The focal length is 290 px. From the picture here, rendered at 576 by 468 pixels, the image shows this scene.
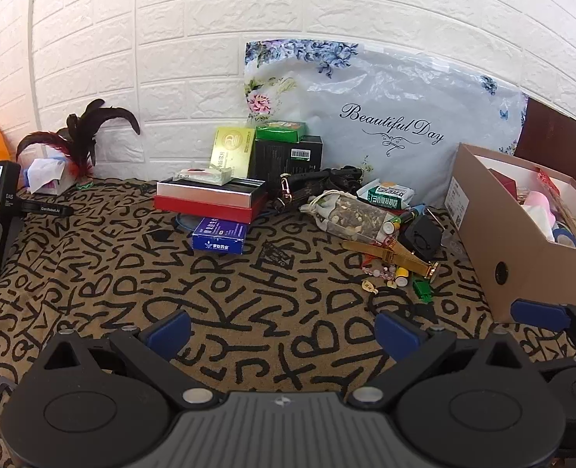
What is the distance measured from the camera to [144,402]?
0.169ft

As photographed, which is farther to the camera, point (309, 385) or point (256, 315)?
point (256, 315)

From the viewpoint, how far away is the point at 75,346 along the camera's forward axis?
0.069 meters

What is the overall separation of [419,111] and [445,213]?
0.573ft

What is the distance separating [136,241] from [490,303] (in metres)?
0.452

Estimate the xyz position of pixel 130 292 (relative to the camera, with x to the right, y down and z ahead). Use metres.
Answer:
(-0.170, 0.062, 0.276)

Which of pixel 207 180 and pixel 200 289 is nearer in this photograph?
pixel 200 289

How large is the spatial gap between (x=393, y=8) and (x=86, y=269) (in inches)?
22.62

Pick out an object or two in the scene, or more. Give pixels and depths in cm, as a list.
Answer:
- lettered cloth (216,289): 29.3 cm
- white brick-pattern wall (193,57): 39.8 cm

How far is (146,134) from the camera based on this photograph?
48.1cm

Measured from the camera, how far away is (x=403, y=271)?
12.08 inches

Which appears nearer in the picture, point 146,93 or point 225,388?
point 225,388

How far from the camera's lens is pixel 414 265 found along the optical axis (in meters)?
0.302

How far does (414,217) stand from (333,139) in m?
0.177

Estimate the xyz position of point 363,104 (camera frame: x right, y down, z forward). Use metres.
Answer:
(0.114, -0.196, 0.396)

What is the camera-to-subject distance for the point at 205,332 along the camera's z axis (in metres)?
0.248

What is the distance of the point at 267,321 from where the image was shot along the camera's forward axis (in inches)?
10.36

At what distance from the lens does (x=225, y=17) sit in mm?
356
